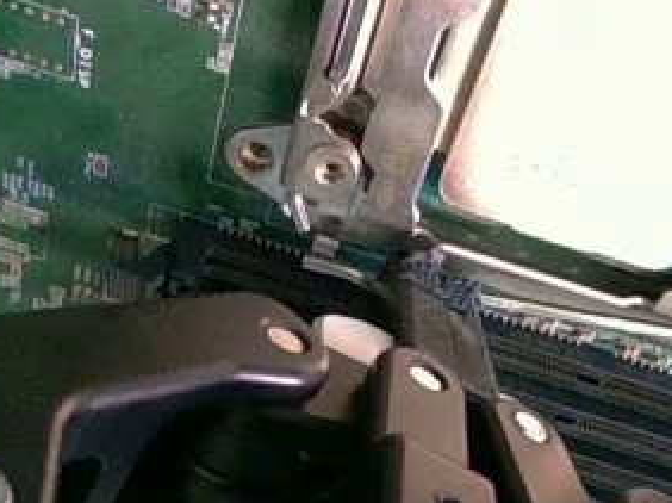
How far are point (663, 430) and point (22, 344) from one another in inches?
4.65

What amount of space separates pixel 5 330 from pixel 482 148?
0.237ft

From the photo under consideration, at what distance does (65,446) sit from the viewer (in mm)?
84

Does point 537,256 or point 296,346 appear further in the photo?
point 537,256

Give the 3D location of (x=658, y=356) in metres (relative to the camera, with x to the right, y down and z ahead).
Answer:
(0.055, 0.018, 0.160)

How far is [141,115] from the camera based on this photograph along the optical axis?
15.3cm

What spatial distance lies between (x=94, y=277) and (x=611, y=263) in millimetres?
91

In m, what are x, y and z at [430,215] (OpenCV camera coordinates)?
(0.015, -0.005, 0.148)

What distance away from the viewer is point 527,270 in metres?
0.149

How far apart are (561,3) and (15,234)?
0.337 ft

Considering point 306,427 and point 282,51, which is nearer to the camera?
point 306,427

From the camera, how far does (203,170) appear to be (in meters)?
0.157

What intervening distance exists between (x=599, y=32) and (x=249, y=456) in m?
0.070

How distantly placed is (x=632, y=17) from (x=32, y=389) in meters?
0.086

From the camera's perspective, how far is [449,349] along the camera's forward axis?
0.455 feet

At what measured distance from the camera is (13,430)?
79 mm

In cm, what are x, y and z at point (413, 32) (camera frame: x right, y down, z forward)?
(1.0, -2.9, 13.0)

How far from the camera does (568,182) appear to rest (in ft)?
0.448

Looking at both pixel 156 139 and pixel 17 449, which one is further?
pixel 156 139

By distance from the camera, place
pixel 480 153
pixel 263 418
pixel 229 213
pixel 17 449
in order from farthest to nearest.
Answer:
pixel 229 213 > pixel 480 153 > pixel 263 418 > pixel 17 449

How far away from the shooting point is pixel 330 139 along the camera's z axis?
14.2 centimetres

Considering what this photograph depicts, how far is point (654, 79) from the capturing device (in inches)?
4.99

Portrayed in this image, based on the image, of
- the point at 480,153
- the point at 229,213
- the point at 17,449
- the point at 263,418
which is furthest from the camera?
the point at 229,213
